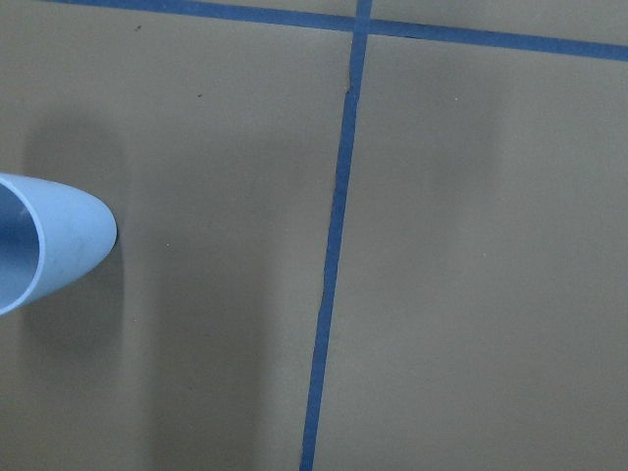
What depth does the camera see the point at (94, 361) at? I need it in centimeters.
35 cm.
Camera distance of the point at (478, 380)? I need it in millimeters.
The point at (478, 380) sits about 336 mm away.
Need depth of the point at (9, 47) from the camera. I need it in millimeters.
Maybe 330 mm.
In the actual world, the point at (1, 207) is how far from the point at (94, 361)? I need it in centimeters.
My estimate is 13 cm.
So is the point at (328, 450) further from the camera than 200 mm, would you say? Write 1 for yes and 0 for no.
1
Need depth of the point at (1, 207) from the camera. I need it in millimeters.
The point at (1, 207) sits about 302 mm away.
